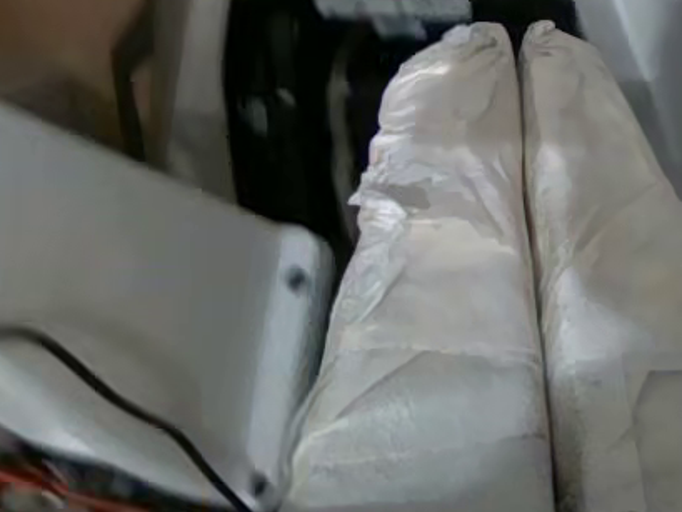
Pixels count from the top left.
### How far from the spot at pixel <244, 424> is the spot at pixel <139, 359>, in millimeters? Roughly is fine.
72

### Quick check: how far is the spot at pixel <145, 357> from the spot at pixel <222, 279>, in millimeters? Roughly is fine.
55

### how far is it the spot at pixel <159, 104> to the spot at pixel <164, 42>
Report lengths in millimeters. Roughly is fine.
61

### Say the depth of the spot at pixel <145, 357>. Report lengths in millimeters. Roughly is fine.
462

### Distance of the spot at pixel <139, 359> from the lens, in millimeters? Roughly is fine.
460

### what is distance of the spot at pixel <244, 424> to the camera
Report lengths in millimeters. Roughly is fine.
510

